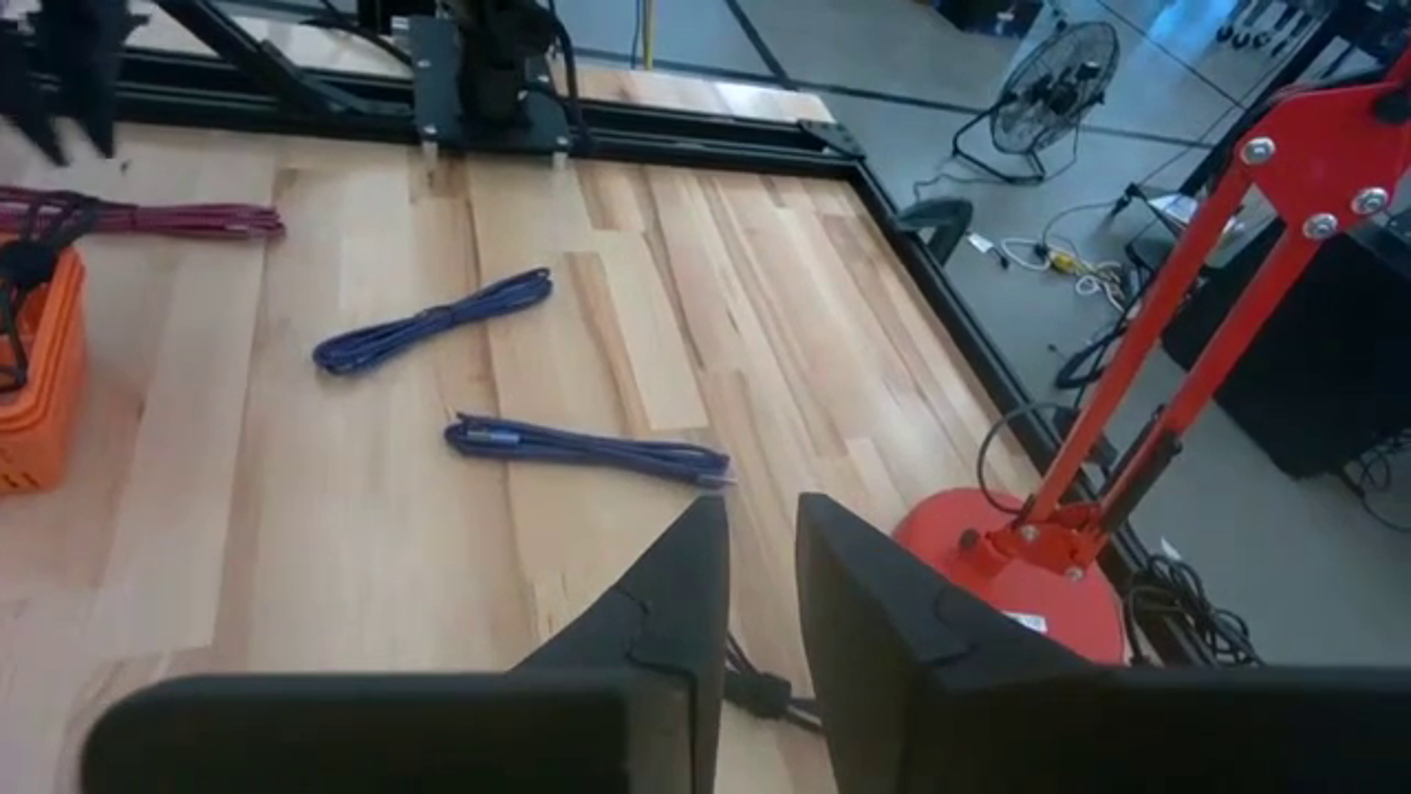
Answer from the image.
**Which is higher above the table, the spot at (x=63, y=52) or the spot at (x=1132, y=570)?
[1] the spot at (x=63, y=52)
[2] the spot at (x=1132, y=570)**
1

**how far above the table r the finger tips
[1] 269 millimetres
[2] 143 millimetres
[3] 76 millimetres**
1

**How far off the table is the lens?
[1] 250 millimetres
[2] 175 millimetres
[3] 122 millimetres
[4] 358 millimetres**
4

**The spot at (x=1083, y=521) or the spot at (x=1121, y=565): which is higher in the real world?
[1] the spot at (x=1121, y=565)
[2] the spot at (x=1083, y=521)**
2

